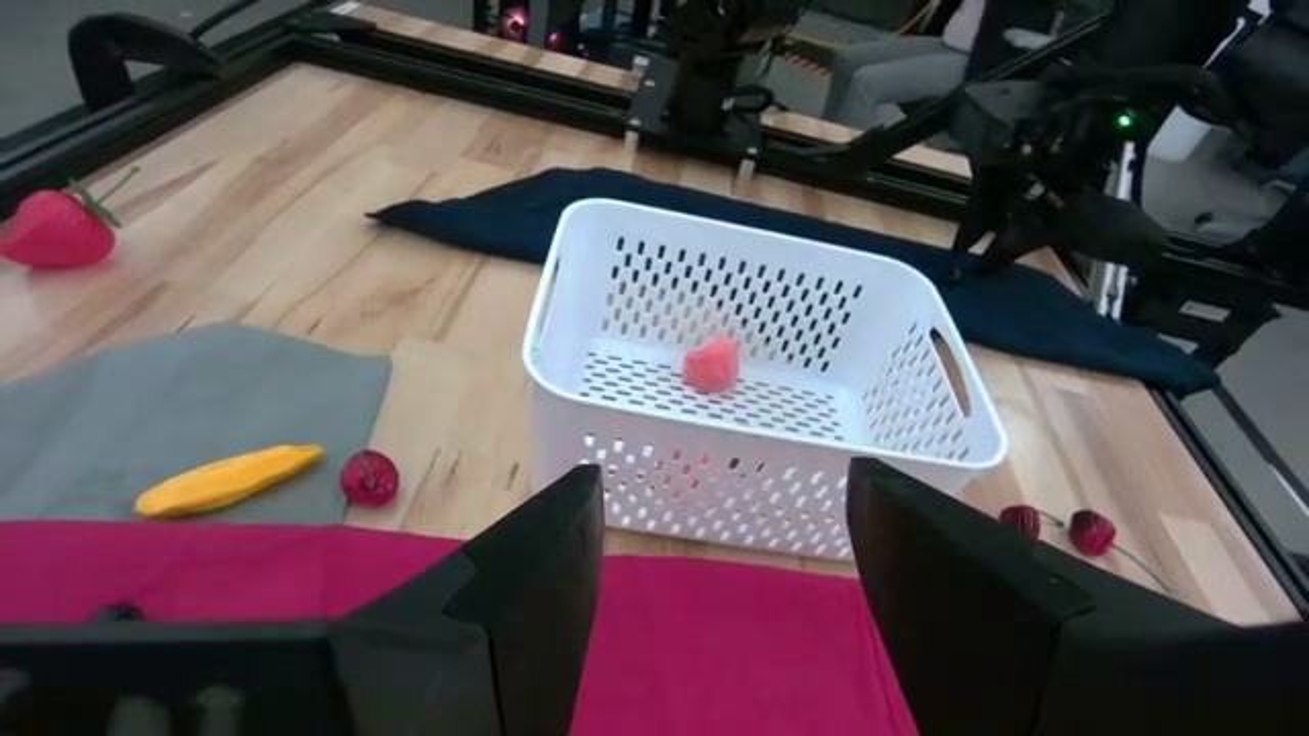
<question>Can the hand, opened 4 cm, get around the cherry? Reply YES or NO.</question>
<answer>YES</answer>
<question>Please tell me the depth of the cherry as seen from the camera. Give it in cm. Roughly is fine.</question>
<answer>27 cm</answer>
